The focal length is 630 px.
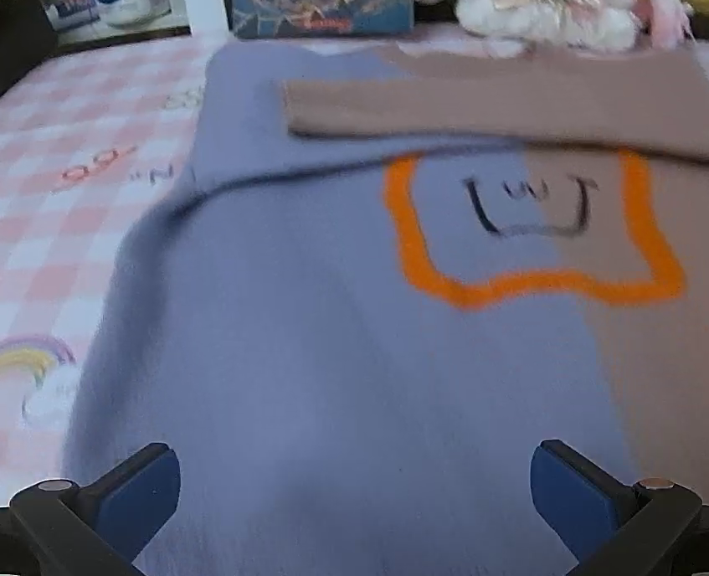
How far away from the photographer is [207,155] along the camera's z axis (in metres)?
0.327

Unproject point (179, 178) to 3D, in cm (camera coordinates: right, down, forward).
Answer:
(-9.5, -5.9, 32.7)

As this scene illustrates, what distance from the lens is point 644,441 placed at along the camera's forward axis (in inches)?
7.39

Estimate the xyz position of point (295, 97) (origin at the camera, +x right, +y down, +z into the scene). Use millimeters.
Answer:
(-34, -111, 352)

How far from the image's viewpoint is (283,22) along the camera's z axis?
19.81 inches

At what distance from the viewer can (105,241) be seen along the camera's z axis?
1.006ft

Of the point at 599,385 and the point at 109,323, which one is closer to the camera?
the point at 599,385

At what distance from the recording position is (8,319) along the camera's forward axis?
0.870ft

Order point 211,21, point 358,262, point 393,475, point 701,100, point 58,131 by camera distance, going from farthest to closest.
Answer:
point 211,21 > point 58,131 > point 701,100 > point 358,262 > point 393,475

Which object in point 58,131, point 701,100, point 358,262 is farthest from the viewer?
point 58,131

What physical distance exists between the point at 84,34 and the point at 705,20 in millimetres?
660

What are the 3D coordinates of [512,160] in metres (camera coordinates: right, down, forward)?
(0.082, -0.067, 0.314)

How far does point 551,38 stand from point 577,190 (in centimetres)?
23.2

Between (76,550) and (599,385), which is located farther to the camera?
(599,385)

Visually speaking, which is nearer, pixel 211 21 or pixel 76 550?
pixel 76 550

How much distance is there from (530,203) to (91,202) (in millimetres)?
240

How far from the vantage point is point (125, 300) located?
0.812 ft

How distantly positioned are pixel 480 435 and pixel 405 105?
0.208m

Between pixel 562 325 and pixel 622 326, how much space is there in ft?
0.084

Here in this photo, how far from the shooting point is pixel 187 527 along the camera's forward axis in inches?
7.01

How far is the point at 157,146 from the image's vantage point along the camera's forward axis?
37.9cm

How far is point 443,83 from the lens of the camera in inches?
14.28

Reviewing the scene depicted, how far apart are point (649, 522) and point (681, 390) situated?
145 millimetres
